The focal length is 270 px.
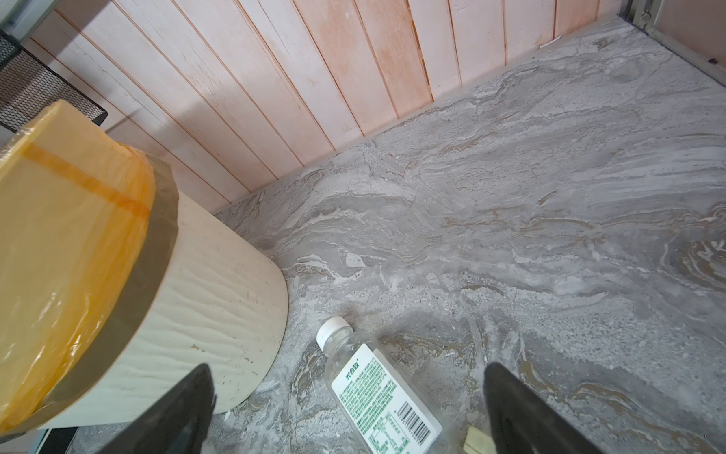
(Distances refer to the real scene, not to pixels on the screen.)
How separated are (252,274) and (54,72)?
38.9cm

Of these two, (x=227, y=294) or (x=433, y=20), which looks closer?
(x=227, y=294)

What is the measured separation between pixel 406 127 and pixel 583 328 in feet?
1.117

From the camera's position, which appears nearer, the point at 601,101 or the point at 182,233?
the point at 182,233

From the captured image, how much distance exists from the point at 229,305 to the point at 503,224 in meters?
0.316

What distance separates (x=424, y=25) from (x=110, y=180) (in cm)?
42.8

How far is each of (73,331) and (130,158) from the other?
0.459 feet

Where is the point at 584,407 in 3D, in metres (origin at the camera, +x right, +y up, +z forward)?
(0.172, -0.132, 0.226)

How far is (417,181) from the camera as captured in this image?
1.305 feet

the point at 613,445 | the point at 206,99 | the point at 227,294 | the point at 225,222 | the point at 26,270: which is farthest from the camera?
the point at 225,222

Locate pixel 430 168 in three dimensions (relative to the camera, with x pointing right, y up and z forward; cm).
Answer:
(9.6, 7.9, 39.9)

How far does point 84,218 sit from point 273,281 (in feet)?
0.728

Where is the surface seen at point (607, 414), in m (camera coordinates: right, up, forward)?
(0.184, -0.132, 0.220)

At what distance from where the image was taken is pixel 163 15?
13.95 inches

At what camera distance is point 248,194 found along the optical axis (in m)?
0.616

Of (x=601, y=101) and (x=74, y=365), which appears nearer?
(x=74, y=365)

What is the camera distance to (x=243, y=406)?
1.147 feet

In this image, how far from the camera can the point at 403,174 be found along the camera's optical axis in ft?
1.360

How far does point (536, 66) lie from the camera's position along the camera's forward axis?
403 millimetres

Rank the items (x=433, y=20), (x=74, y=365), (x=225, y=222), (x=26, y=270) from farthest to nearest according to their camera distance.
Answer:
(x=225, y=222) → (x=433, y=20) → (x=74, y=365) → (x=26, y=270)

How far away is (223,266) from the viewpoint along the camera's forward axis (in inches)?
11.50

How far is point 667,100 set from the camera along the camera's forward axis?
1.007 ft

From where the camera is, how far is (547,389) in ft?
0.785
